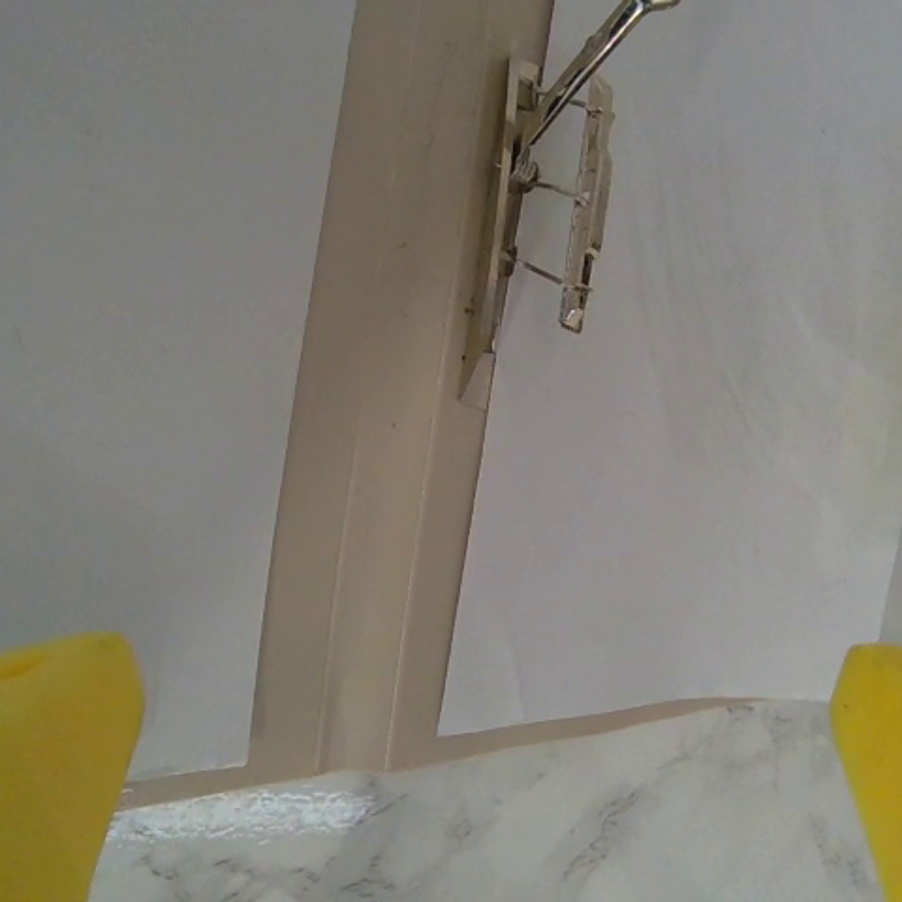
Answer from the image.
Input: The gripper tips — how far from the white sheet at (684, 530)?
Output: about 194 mm
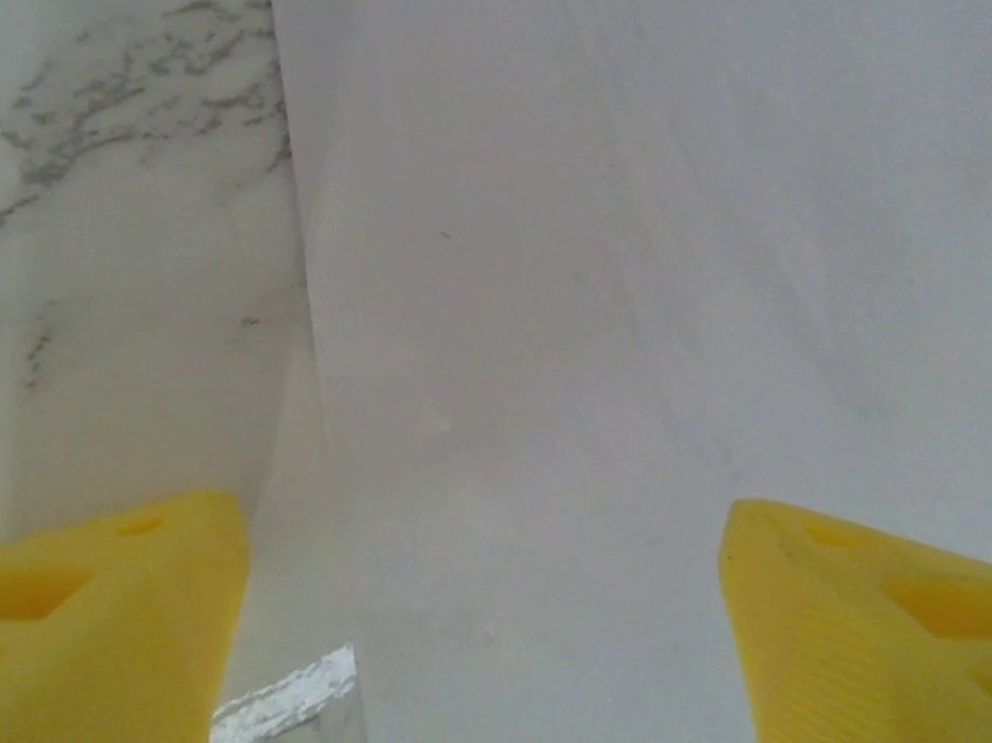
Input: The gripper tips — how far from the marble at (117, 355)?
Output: about 53 mm
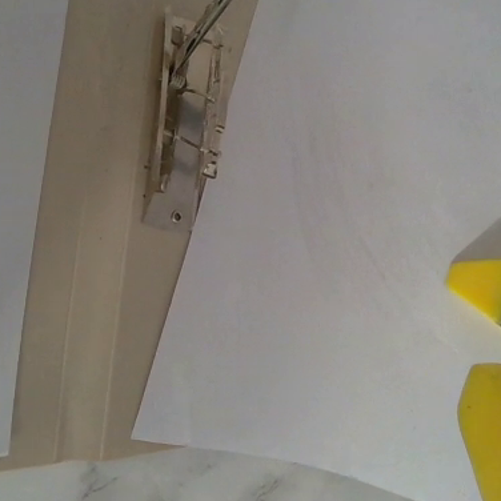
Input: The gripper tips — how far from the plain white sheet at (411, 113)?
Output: about 321 mm
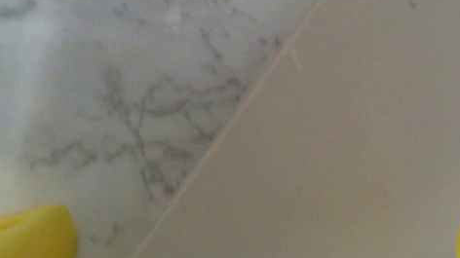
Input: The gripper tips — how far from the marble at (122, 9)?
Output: about 65 mm
